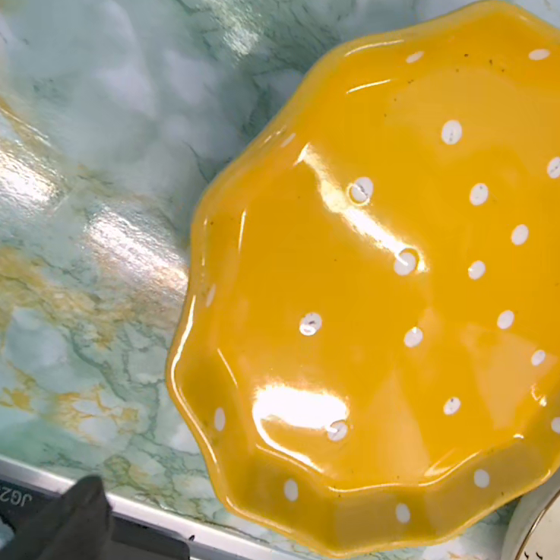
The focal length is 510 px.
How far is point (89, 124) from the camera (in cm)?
16.7
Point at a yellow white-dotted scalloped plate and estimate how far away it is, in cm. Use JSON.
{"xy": [419, 234], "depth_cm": 19.3}
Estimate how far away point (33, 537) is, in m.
0.08
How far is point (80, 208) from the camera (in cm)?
17.4
